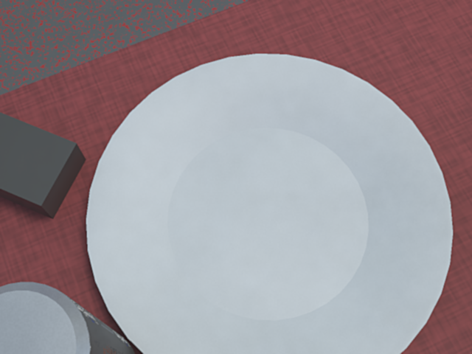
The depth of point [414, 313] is 35.1 cm.
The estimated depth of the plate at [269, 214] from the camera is 38.6 cm.
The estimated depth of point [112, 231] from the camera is 37.1 cm.
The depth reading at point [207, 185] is 39.3 cm.
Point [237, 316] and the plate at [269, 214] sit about 6.4 cm from each other.
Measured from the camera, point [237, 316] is 36.4 cm away.
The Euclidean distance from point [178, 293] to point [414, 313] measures 13.3 cm.
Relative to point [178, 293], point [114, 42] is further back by 113.8 cm.
